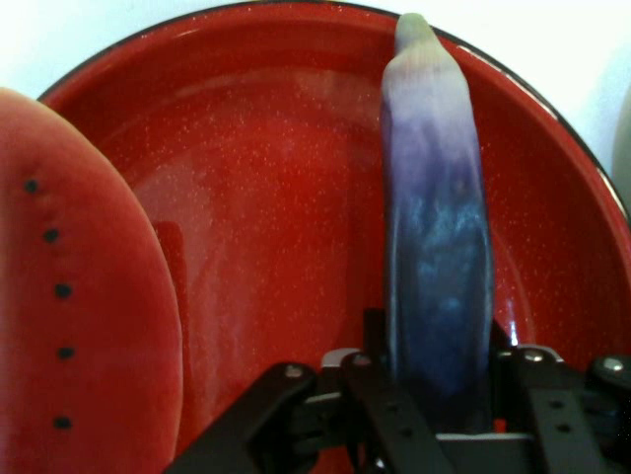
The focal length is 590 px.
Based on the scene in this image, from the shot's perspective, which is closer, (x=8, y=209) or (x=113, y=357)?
(x=8, y=209)

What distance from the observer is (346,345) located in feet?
0.741

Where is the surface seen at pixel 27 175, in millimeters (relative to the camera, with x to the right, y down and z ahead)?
(-83, -18, 174)

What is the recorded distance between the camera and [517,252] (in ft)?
0.751

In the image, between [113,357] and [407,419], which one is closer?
[407,419]

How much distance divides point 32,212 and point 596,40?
0.741 feet

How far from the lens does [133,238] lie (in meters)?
0.207

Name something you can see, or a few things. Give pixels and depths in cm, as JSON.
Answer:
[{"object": "eggplant", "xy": [436, 268], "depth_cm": 15.1}, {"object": "red plate", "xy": [267, 197], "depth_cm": 24.1}, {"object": "watermelon slice", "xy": [79, 295], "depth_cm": 18.1}]

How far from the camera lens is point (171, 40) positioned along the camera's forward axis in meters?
0.224

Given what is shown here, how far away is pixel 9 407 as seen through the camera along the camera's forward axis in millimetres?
155

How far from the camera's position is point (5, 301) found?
0.528ft

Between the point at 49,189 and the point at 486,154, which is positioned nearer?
the point at 49,189

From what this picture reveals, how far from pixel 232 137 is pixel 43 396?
0.408 feet

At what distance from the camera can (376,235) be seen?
0.772 ft

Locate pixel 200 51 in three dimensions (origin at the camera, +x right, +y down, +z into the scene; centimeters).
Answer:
(-4.5, -7.1, 23.2)

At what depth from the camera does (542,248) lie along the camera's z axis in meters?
0.222

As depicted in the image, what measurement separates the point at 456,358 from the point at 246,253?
11.0cm

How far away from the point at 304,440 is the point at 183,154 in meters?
0.147
